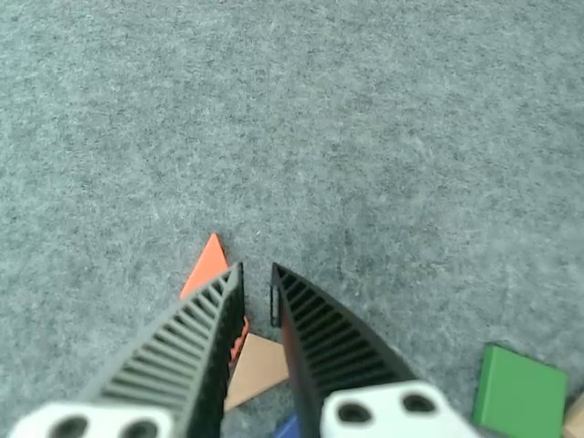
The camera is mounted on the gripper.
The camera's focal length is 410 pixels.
What's the camera's distance to the surface at (452, 311)? (in centimetres)

20 cm.

the depth at the orange triangle near (209, 265)? (in centimetres)

19 cm.

As seen in the photo, which lies farther from the camera: the surface at (382, 356) or the surface at (537, 307)?

The surface at (537, 307).

please estimate depth for the surface at (217, 255)
(in centimetres)

19 cm.

Is the surface at (130, 329) less than 8 cm out from the lens? Return a boolean.

False

Quick check: how far is the orange triangle near (209, 265) from the surface at (87, 273)? (in centimetres)

6 cm.

distance camera the surface at (202, 14)
(in centimetres)

27 cm.

